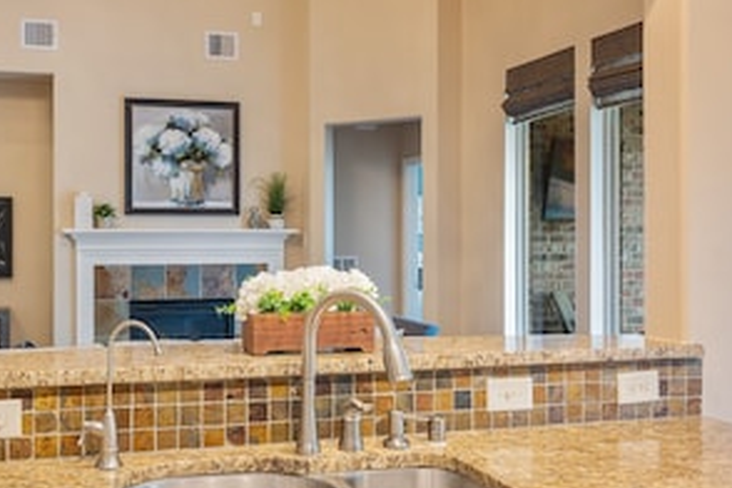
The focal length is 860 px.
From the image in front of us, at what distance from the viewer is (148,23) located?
684 cm

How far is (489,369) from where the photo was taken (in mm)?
2246

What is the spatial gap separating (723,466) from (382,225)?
6139 millimetres

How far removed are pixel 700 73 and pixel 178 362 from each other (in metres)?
1.63

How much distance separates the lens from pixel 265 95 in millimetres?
7171

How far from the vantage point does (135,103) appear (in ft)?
22.1

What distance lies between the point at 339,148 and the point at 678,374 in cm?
571

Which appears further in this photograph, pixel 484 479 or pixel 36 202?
pixel 36 202

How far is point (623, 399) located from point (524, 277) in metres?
3.66

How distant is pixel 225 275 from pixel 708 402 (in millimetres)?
4863

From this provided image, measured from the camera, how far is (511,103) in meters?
5.95

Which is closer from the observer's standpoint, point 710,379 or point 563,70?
point 710,379

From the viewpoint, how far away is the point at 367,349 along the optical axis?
2.16 metres

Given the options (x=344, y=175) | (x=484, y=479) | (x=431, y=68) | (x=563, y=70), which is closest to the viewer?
(x=484, y=479)

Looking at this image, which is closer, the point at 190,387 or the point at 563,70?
the point at 190,387

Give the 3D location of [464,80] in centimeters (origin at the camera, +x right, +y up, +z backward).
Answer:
(71, 122, -660)

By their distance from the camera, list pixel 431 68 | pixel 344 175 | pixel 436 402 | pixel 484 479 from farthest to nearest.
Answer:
pixel 344 175 > pixel 431 68 > pixel 436 402 > pixel 484 479

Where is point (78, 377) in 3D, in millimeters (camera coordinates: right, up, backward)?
(-641, -297, -1843)

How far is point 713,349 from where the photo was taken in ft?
8.25

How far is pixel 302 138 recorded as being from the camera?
7.04 m

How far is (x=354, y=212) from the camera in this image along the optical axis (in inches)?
313

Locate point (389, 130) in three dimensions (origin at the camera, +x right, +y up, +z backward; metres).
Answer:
(0.19, 1.04, -8.06)

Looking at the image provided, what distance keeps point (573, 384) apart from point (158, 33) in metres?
5.46
